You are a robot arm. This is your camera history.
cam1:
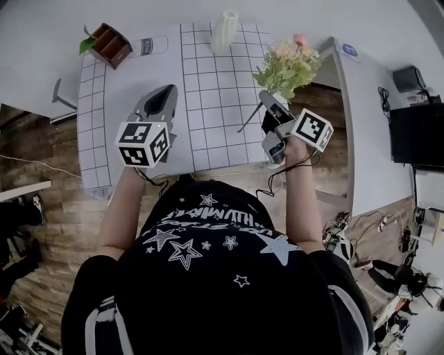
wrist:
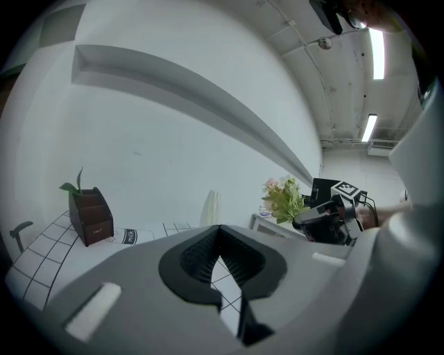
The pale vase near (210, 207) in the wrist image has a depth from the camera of 357 mm.
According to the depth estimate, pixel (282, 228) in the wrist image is 719 mm from the camera.
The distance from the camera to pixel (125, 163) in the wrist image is 396 mm.
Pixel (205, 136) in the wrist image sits 610 mm from the camera.
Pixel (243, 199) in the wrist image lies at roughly 850 mm from the camera.
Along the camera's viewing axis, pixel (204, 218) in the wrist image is 361 mm out.
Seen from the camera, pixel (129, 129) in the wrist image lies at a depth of 385 mm.
